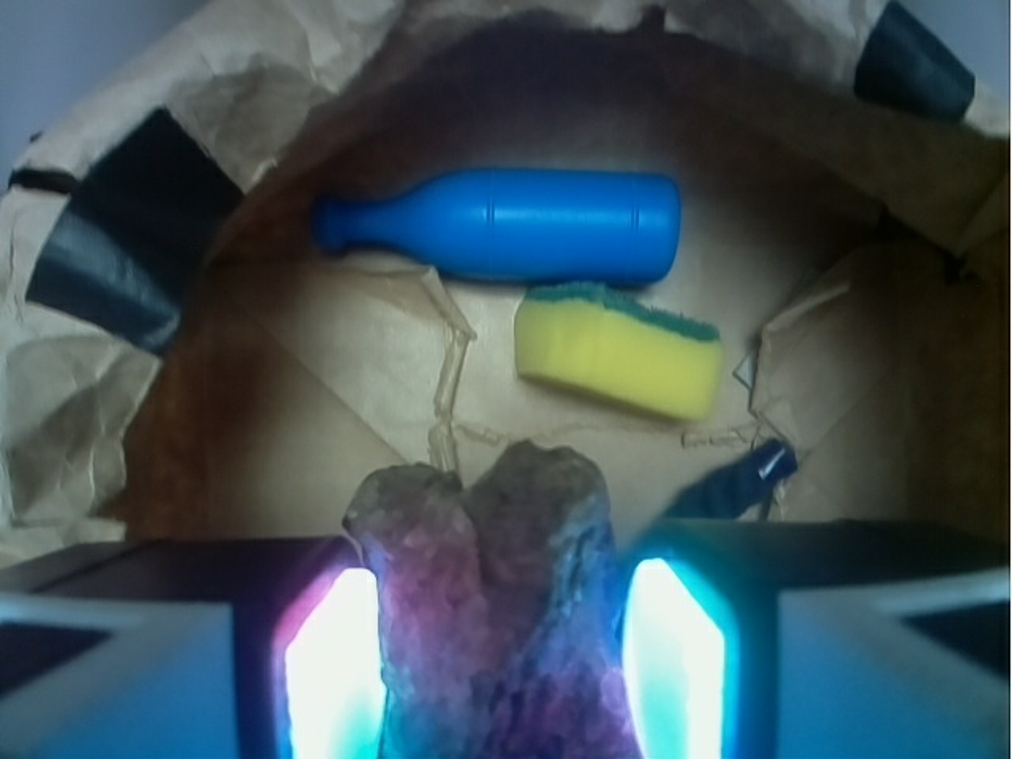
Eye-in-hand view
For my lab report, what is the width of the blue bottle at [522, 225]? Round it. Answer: Approx. 3 cm.
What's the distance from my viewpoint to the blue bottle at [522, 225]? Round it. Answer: Approx. 16 cm.
